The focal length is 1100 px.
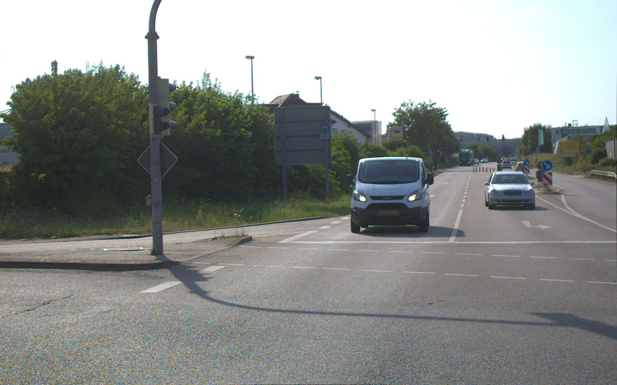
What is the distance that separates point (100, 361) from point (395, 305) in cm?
459

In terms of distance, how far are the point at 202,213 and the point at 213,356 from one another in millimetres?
27968

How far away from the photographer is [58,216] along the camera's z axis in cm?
3740

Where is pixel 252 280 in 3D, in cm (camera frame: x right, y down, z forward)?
(-78, 132, 1591)

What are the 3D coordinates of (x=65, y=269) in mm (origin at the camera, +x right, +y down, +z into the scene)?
(-3995, 1331, 18273)

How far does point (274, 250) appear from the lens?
21979 millimetres

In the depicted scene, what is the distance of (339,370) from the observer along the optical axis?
860 centimetres

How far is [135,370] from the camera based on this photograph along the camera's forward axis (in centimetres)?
867

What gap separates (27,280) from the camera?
52.8ft

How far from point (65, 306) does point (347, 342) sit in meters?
4.43

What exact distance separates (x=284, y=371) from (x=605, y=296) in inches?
255

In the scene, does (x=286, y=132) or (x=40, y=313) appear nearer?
(x=40, y=313)

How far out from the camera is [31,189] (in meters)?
38.1

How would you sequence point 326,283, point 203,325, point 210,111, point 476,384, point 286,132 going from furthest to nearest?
1. point 286,132
2. point 210,111
3. point 326,283
4. point 203,325
5. point 476,384

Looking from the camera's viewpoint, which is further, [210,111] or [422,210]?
[210,111]

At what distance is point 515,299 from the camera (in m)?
13.3

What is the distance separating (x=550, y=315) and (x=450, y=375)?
3866 mm

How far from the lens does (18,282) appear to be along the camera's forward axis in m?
15.9

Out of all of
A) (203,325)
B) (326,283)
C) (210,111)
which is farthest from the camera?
(210,111)

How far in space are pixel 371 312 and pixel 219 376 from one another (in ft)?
13.2

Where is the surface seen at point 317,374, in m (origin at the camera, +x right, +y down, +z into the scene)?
(0.08, 1.41, 8.37)

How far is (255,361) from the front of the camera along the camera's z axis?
9157mm
